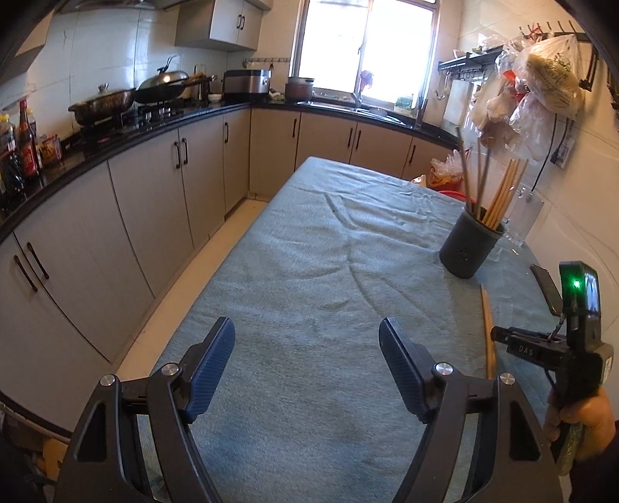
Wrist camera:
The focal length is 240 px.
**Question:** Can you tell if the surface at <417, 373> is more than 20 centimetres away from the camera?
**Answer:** nope

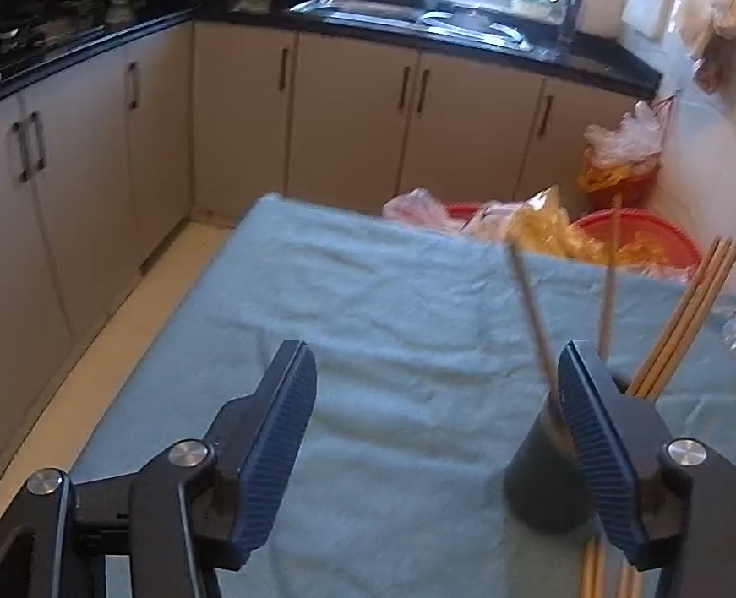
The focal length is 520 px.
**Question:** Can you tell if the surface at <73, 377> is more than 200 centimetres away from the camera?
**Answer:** nope

